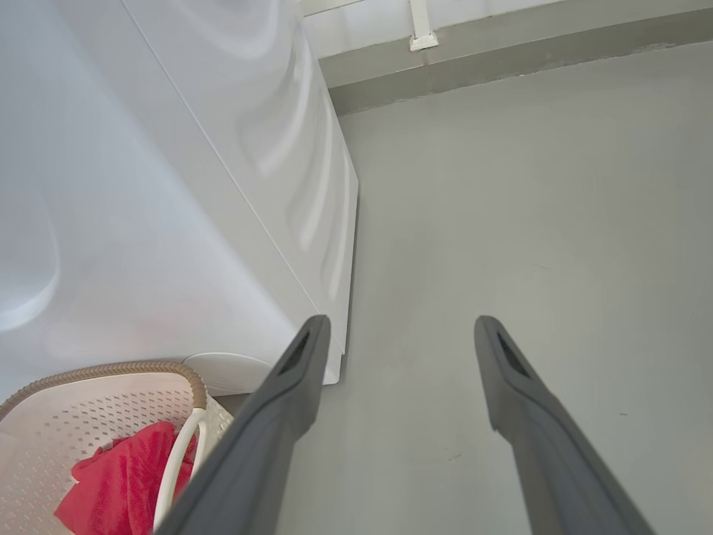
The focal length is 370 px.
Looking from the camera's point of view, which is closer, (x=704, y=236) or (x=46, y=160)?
(x=46, y=160)

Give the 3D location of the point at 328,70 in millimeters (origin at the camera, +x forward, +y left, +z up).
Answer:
(960, 71, 515)

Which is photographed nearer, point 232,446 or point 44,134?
point 232,446

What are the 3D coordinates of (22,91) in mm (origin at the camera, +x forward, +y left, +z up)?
(186, 163, 86)

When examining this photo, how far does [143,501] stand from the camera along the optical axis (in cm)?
36.2

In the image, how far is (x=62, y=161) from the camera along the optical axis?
0.708 ft

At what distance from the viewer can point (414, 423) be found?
399 mm

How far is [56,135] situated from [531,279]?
1.588 ft

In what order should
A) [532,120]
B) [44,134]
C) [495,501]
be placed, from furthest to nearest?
[532,120]
[495,501]
[44,134]

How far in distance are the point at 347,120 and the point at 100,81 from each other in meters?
0.794

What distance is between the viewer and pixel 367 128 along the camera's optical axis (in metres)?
0.867

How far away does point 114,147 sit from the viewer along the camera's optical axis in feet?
0.676

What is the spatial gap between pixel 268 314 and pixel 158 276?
89 mm

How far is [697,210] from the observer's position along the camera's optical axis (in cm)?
45.3

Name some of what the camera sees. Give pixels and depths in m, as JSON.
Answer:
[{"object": "wall", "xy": [584, 53], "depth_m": 0.792}]

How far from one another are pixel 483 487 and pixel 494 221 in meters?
0.372

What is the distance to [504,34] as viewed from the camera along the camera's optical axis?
0.854 m

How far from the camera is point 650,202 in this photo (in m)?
0.487
